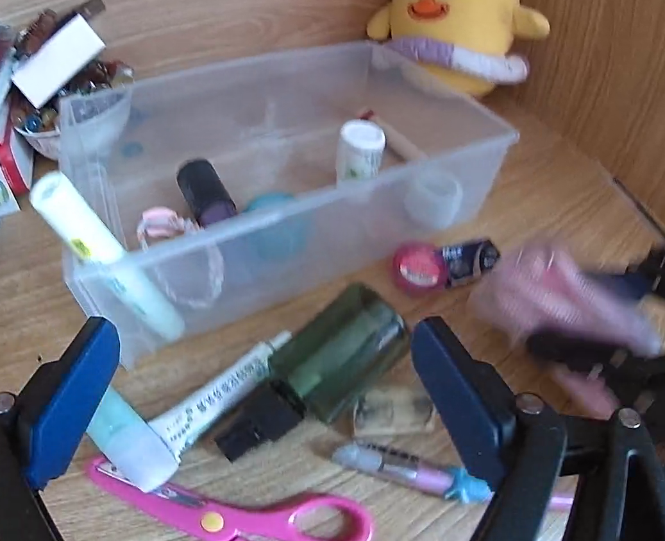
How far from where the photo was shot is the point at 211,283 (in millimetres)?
166

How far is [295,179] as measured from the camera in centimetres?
28.3

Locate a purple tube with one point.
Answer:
[206, 194]

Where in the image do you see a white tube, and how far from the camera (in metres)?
(222, 393), 0.167 metres

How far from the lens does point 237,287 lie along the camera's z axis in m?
0.18

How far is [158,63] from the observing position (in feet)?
1.02

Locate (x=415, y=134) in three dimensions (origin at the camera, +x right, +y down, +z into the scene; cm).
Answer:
(7.1, -10.8, 30.4)

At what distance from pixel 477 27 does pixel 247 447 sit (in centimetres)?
37.6

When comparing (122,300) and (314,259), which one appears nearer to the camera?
(122,300)

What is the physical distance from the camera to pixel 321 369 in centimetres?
15.2

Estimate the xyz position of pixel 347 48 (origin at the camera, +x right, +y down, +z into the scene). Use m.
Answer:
(0.018, -0.179, 0.286)

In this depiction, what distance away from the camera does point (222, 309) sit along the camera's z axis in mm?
189

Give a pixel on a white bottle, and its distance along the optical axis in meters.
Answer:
(358,151), 0.233 meters

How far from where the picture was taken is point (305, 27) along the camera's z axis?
37.1cm

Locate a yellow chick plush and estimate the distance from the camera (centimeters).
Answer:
[453,5], 30.0 centimeters

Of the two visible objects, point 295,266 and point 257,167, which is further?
point 257,167

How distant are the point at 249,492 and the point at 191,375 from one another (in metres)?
0.07

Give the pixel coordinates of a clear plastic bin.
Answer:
[491, 133]

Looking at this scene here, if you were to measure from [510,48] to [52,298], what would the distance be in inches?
18.03

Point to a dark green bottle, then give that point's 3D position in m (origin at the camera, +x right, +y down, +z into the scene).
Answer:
[340, 352], at (0.004, 0.032, 0.155)

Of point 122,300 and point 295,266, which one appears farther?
point 295,266

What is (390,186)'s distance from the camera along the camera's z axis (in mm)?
184

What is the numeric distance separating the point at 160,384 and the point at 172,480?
51 mm
